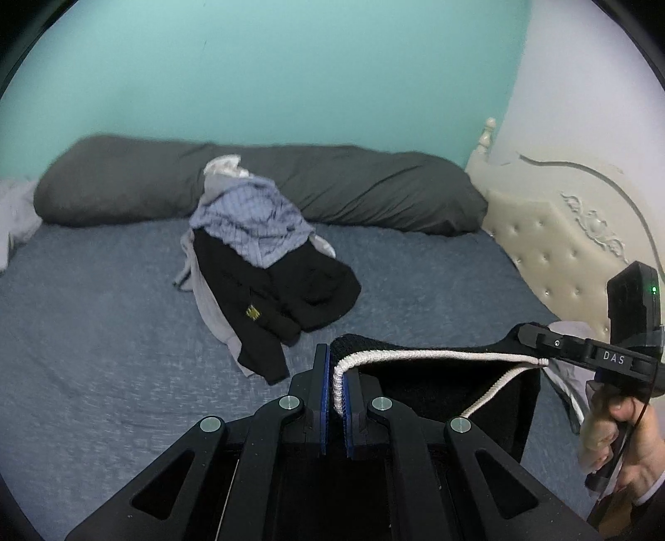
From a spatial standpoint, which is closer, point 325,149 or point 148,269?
point 148,269

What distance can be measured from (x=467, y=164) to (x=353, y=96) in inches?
27.52

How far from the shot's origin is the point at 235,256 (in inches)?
19.81

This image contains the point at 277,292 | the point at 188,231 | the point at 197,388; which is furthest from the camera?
the point at 188,231

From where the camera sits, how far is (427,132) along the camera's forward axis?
0.955m

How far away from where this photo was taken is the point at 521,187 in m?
0.825

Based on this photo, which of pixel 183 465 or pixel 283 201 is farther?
pixel 283 201

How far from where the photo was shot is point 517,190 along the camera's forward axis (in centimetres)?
84.9

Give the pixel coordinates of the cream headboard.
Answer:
[553, 250]

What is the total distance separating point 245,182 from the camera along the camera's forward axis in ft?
1.886

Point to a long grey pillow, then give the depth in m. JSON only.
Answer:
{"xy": [374, 187], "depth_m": 0.803}

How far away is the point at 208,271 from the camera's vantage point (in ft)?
1.629

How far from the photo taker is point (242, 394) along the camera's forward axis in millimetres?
362

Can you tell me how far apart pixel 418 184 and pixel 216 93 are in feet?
2.720

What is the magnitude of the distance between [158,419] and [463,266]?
96.0cm

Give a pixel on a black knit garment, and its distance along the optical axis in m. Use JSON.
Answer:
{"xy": [441, 387], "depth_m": 0.116}

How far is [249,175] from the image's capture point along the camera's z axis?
0.617 m

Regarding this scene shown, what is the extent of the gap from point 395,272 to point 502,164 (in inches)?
32.36

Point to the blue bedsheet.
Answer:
[104,325]

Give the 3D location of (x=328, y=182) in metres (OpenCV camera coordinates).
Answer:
(-0.015, -0.317, 0.772)

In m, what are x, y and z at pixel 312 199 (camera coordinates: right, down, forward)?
(-0.065, -0.252, 0.755)
